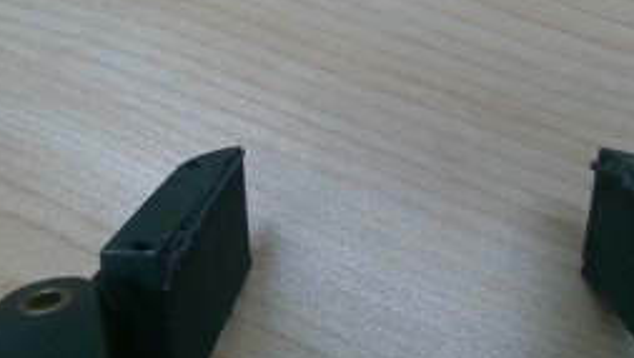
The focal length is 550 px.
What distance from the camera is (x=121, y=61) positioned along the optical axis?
0.134 m

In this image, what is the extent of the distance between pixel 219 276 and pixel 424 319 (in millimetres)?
41

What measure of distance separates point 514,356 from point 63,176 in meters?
0.097

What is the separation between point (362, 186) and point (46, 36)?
0.089 m

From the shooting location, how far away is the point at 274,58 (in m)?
0.131

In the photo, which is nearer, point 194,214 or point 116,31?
point 194,214

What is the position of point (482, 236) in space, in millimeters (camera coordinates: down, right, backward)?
(11, 33, -106)

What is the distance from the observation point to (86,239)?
0.373 feet

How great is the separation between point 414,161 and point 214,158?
45 mm

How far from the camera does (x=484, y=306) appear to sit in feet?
0.328

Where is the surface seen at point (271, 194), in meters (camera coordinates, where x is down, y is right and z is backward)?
(0.003, -0.009, -0.115)

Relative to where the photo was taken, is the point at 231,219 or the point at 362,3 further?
the point at 362,3

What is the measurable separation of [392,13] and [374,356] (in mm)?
82

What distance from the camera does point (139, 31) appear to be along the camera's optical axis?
0.138m

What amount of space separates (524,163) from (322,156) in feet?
0.142

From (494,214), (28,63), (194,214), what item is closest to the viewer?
(194,214)

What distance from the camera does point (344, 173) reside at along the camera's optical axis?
0.115 meters

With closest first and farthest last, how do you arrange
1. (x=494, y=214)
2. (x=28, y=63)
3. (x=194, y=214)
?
(x=194, y=214), (x=494, y=214), (x=28, y=63)

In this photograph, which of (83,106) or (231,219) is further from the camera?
(83,106)

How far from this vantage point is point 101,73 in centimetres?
13.3

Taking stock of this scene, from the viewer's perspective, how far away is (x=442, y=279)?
103 millimetres

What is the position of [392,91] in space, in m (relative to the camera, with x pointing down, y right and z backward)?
(-0.020, 0.017, -0.124)

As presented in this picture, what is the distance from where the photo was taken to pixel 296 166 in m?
0.117
